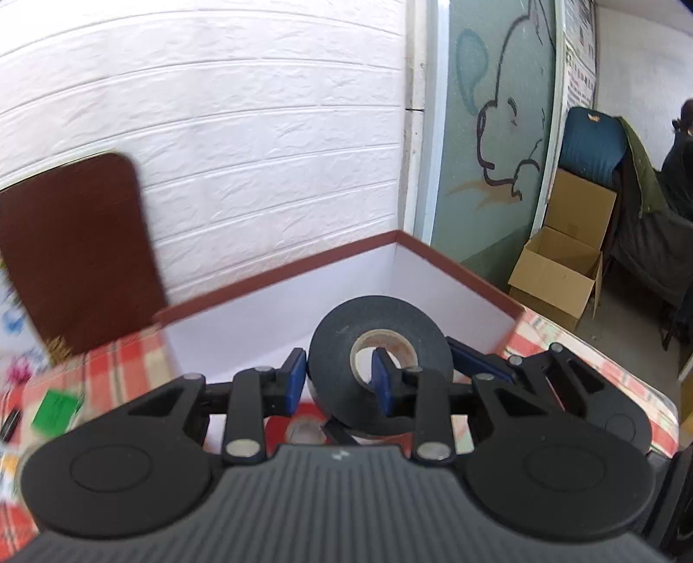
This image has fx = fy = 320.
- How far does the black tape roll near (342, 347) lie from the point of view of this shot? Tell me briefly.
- About 153 mm.
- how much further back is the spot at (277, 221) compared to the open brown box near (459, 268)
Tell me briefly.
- Just about 172 mm.
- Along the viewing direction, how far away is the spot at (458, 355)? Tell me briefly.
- It's roughly 159 mm from the lens.
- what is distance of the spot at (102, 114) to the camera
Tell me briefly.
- The depth is 262 mm.
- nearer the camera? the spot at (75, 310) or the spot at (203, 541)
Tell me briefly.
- The spot at (203, 541) is in front.
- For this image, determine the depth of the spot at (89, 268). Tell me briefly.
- Around 306 mm.
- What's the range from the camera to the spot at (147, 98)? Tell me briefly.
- 289 mm, roughly.
